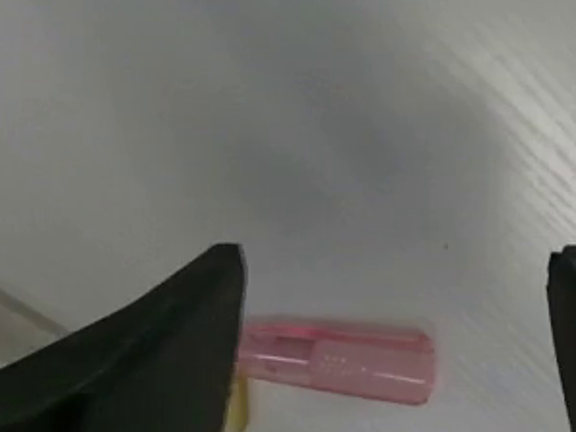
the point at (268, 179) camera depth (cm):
31.0
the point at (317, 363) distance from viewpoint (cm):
31.0
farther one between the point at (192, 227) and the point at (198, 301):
point at (192, 227)
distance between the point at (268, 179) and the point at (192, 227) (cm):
3.7
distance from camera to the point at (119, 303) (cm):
33.1
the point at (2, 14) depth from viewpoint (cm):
32.5
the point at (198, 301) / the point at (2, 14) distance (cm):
24.7
